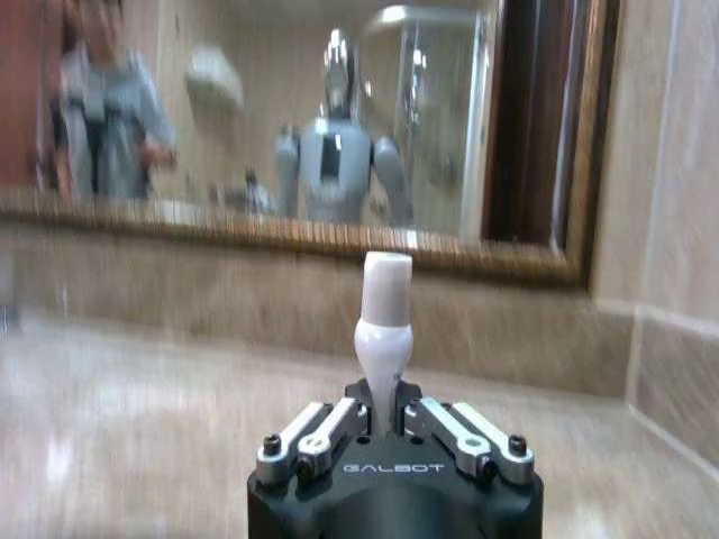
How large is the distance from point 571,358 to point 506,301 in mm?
125

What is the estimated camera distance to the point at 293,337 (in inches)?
25.13

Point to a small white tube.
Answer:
[383, 321]

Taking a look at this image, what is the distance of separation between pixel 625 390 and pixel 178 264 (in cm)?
77.6

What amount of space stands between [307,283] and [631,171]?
1.800 ft

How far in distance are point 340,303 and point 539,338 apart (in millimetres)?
330

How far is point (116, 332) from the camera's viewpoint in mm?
680

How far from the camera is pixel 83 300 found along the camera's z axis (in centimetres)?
68.5

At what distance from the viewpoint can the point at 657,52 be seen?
57.4 cm

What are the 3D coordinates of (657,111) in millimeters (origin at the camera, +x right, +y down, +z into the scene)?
(473, -198, 577)

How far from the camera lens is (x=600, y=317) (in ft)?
1.913

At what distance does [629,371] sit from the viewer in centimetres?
58.1

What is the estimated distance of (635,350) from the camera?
0.579 metres

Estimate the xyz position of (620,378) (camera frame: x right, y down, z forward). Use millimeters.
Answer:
(417, 123, 581)

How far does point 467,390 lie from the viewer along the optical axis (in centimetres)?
57.9
